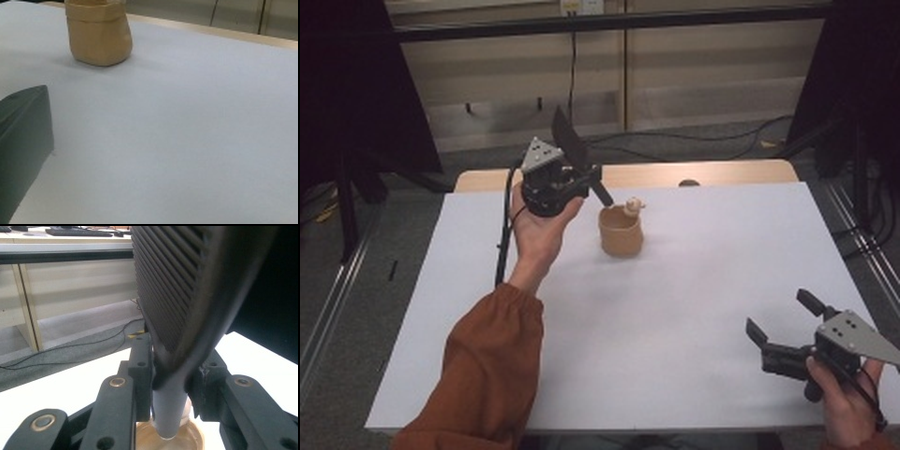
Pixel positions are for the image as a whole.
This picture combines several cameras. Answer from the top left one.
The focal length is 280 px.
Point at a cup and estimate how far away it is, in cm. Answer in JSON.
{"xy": [98, 30], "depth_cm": 33.9}
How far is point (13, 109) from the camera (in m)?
0.072
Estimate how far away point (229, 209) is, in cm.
18.2
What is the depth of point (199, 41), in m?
0.441
